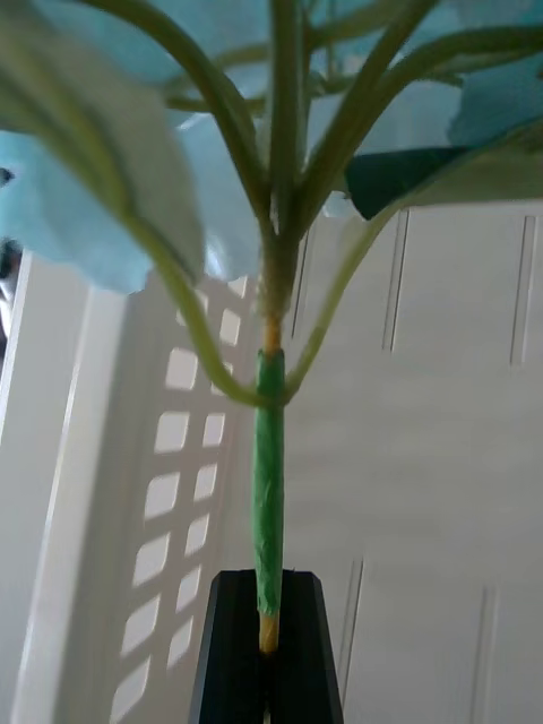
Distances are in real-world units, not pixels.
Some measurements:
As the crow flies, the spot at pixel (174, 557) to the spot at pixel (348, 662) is 103 millimetres.
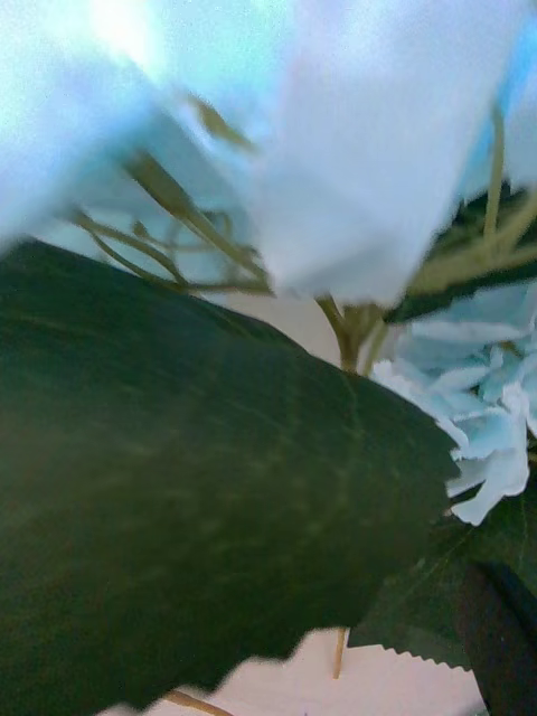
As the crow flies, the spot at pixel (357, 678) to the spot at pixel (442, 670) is 52 millimetres.
